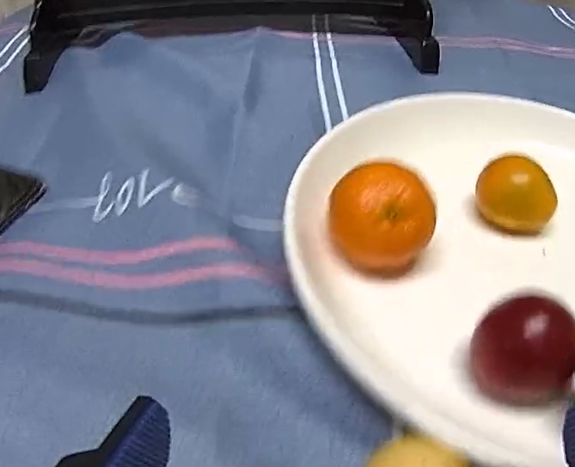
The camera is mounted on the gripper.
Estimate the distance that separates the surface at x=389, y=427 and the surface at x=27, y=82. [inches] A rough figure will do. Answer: ~15 inches
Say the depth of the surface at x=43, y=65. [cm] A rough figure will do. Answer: ~39 centimetres
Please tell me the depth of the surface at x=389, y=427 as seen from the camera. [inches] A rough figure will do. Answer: ~7 inches
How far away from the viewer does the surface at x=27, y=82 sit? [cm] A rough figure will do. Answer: ~38 centimetres
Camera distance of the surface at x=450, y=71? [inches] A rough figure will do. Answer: ~17 inches
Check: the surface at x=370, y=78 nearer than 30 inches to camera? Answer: Yes
